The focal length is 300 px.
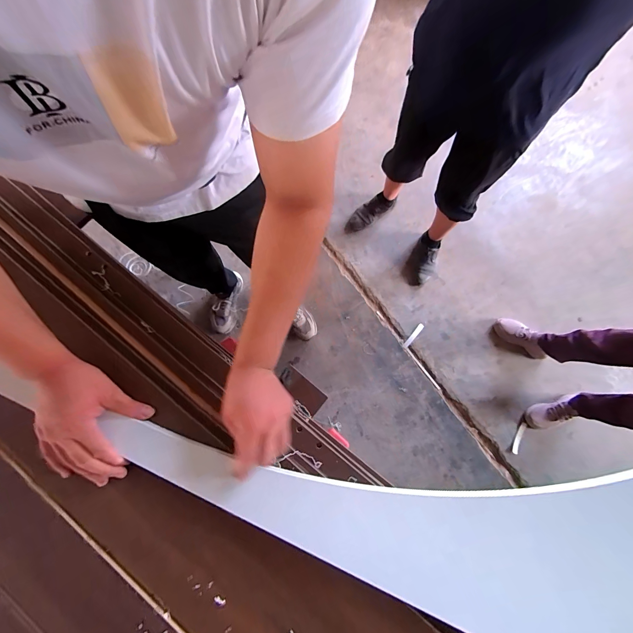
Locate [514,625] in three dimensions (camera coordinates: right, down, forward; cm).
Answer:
(46.6, 72.7, 69.9)

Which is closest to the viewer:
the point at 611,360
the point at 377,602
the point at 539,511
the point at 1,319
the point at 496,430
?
the point at 1,319

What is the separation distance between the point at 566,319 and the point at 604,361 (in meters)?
0.40

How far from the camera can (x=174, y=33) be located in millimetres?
187

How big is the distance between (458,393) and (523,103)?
3.424ft

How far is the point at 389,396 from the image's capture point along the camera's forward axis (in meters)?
1.31

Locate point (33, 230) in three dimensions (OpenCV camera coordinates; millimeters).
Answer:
(-526, -159, 552)

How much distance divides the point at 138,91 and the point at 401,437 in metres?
1.34

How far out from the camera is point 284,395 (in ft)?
1.38

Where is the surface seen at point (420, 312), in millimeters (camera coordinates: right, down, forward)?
(486, -18, 1392)

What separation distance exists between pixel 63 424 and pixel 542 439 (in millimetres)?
1602

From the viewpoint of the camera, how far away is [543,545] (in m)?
0.72

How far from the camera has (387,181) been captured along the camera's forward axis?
1.33 m

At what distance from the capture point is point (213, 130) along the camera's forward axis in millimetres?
380

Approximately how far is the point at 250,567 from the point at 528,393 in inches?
55.76

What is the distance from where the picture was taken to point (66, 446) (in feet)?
1.25

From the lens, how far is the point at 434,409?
129.3cm

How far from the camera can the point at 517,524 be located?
0.77 m

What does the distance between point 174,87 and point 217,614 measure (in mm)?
577

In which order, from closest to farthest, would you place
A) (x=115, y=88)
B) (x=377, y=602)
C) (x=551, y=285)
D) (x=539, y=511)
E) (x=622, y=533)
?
(x=115, y=88) < (x=377, y=602) < (x=622, y=533) < (x=539, y=511) < (x=551, y=285)

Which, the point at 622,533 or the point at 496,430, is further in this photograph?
the point at 496,430

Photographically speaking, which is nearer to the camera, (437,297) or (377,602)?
(377,602)

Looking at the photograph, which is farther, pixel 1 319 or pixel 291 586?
pixel 291 586
